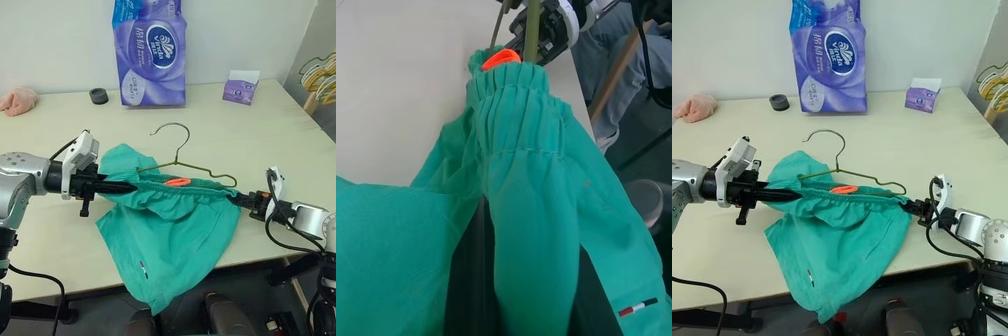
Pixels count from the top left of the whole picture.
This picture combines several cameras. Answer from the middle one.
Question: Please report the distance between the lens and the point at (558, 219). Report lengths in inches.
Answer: 2.5 in

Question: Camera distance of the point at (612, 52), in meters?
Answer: 1.070 m

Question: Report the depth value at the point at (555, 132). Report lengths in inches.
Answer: 3.1 in

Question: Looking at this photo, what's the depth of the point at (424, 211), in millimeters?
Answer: 110 mm

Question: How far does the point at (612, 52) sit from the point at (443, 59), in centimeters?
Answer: 88.8 cm

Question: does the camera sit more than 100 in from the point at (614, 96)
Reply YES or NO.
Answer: NO

